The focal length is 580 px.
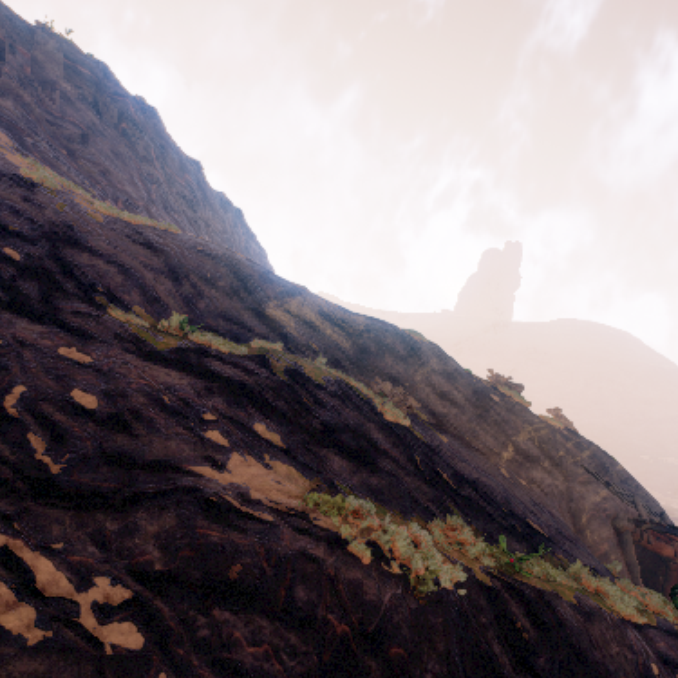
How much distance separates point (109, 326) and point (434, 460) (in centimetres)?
654

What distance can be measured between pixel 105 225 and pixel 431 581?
11436 millimetres

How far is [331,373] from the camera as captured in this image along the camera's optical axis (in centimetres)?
1157

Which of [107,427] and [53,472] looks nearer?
[53,472]

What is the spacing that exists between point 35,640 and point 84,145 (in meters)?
28.9

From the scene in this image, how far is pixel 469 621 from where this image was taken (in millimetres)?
6158

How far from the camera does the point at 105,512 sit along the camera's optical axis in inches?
218

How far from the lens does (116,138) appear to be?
31.8 m

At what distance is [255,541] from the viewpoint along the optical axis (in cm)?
543

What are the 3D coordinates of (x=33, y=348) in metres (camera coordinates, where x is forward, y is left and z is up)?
(7.92, 4.31, -0.15)

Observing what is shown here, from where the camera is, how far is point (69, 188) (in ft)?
55.0

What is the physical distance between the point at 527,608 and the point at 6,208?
1211 cm

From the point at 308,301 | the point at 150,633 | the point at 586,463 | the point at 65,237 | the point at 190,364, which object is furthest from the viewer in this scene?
the point at 586,463

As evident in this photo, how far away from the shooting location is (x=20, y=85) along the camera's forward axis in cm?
2726

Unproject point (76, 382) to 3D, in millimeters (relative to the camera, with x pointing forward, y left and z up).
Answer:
(7518, 3515, -598)

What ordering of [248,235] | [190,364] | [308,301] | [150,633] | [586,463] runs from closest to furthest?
[150,633] → [190,364] → [308,301] → [586,463] → [248,235]

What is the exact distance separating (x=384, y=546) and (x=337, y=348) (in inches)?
353

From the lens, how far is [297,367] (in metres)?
11.0

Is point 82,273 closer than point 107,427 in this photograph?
No

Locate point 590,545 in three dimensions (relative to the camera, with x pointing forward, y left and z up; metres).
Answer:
(15.74, -6.79, -5.65)

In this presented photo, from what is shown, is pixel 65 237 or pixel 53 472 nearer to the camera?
pixel 53 472

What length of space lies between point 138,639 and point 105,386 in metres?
4.11

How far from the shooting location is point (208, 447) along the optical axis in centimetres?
736
